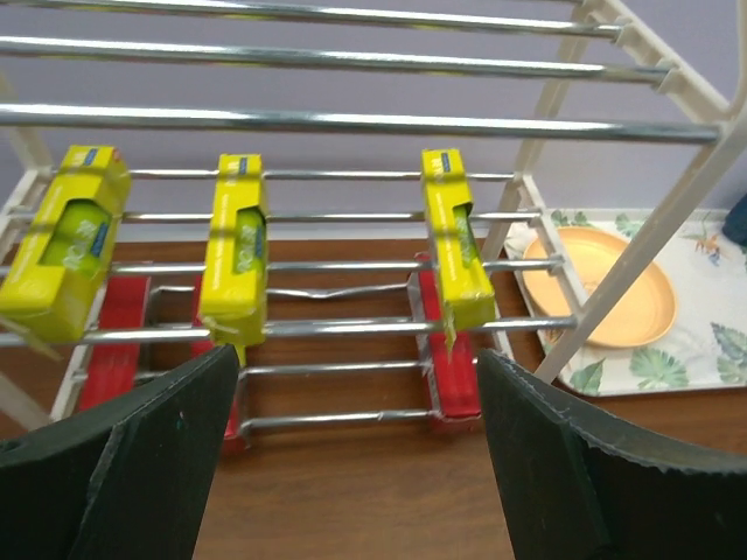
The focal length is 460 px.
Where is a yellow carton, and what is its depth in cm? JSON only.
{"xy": [235, 280], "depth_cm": 28.7}
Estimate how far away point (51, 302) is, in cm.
26.4
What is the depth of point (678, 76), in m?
0.248
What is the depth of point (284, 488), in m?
0.425
